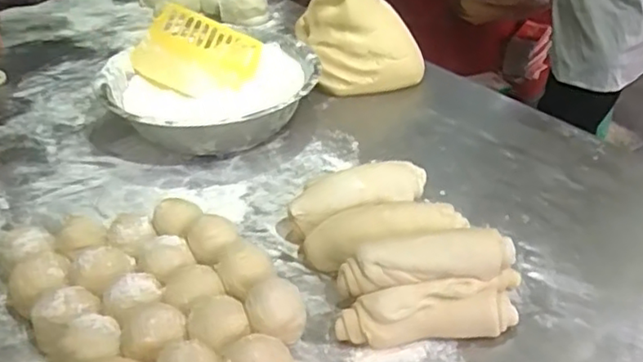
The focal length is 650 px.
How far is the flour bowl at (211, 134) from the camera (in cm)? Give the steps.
Opposite edges: (105, 104), (318, 66)
Real size ≈ 28.3 cm
Apparent size = √((318 - 105)² + (104 - 66)²) = 216 px
Distance = focal length × real size / apparent size = 650 × 28.3 / 216 = 85.2 cm
